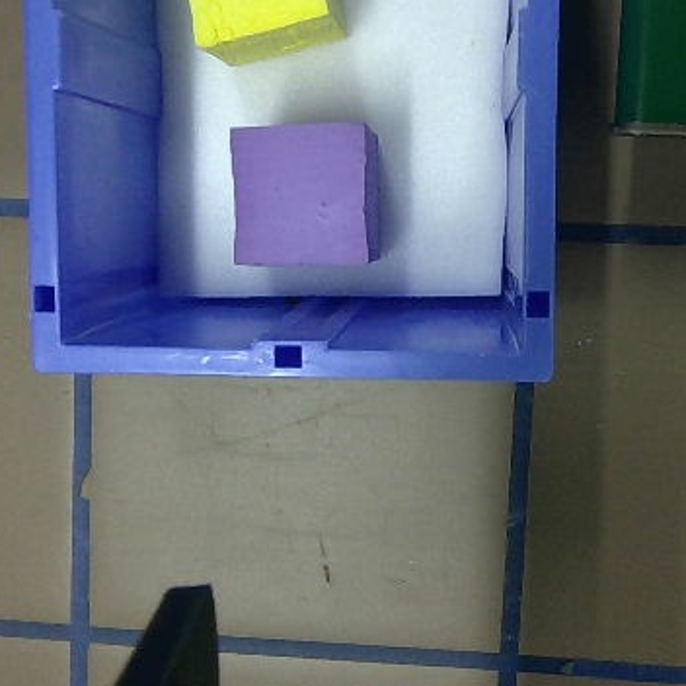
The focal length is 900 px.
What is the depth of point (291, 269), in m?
0.443
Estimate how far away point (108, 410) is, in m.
0.495
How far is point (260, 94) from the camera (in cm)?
43.8
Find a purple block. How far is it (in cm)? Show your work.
Position in the image: (306, 180)
Edges: (303, 126), (307, 264)
Apparent size = sqrt((307 - 303)^2 + (264 - 126)^2) = 138 px
Real size: about 5.9 cm
Distance from the camera = focal length * real size / apparent size = 900 * 5.9 / 138 = 38.5 cm
